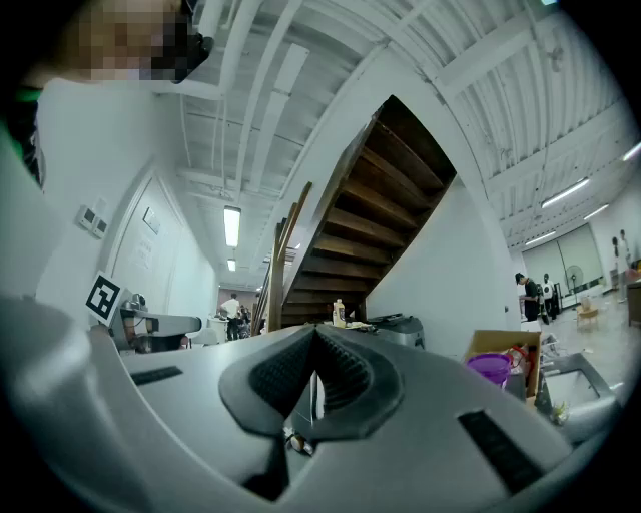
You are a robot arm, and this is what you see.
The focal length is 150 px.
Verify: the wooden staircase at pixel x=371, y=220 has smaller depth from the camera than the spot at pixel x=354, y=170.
no
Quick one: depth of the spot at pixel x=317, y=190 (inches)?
about 59.9 inches
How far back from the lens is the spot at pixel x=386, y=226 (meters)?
about 1.653 meters
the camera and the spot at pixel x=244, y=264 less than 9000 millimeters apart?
yes
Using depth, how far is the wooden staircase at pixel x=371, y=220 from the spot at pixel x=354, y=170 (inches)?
about 23.6 inches
